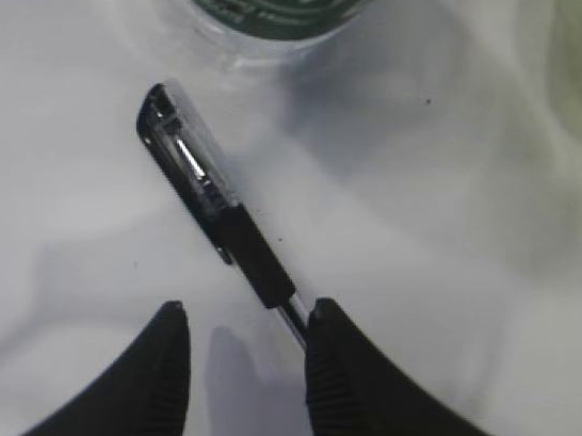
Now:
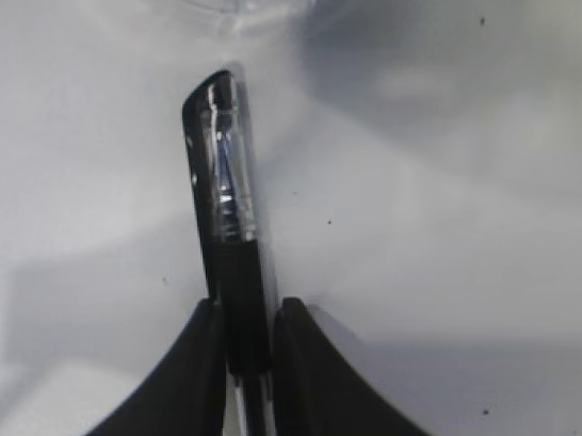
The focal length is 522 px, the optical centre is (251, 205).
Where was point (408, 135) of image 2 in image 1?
[356, 179]
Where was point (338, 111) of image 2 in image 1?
[305, 149]
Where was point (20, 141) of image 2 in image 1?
[36, 122]
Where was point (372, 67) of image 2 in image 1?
[338, 119]
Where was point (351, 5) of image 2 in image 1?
[330, 67]
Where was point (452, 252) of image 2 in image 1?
[373, 277]
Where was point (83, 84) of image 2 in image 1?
[100, 85]
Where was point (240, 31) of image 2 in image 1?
[240, 68]
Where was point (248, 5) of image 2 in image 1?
[249, 53]
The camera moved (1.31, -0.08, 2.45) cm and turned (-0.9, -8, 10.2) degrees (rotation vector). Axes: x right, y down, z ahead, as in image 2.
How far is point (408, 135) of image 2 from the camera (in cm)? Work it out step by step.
Match in image 1: (356, 179)
Lens distortion: small
Corrected for the turn = (356, 179) rotated by (0.9, 8, -10.2) degrees = (427, 144)
Shift in x = 427 − 408 = 19 px
Pixels from centre = 427 − 251 = 176 px
Depth = (focal length × move right − pixels from centre × move ahead) / shift = (522 × 1.31 − 176 × 2.45) / 19 = (683.82 − 431.2) / 19 = 252.62 / 19 = 13.3 cm
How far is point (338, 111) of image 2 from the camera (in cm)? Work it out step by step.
Match in image 1: (305, 149)
Lens distortion: small
Corrected for the turn = (305, 149) rotated by (0.9, 8, -10.2) degrees = (368, 124)
Shift in x = 368 − 338 = 30 px
Pixels from centre = 368 − 251 = 117 px
Depth = (focal length × move right − pixels from centre × move ahead) / shift = (522 × 1.31 − 117 × 2.45) / 30 = (683.82 − 286.65) / 30 = 397.17 / 30 = 13.2 cm
